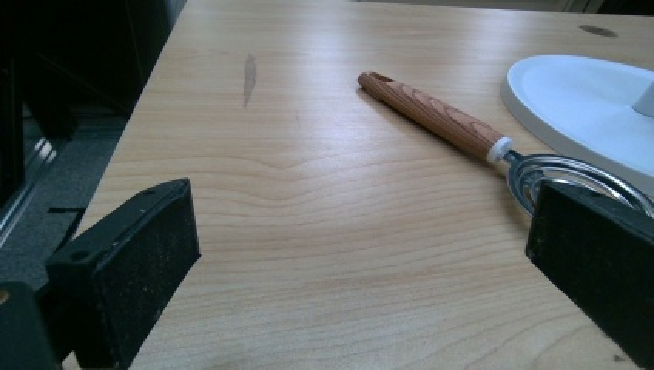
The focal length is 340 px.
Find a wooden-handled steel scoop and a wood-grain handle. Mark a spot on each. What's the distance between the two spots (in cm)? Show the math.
Wooden-handled steel scoop: at (537, 168), depth ~ 18.5 cm
Wood-grain handle: at (438, 117), depth ~ 21.5 cm
Gap across the image ~ 5.7 cm
Depth gap = 21.5 - 18.5 = 3.0 cm
Total distance = sqrt(gap across the image**2 + depth gap**2) = sqrt(5.7**2 + 3.0**2) = 6.4 cm
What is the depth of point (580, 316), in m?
0.14
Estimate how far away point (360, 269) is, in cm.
14.4
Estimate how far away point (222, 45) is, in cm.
30.6
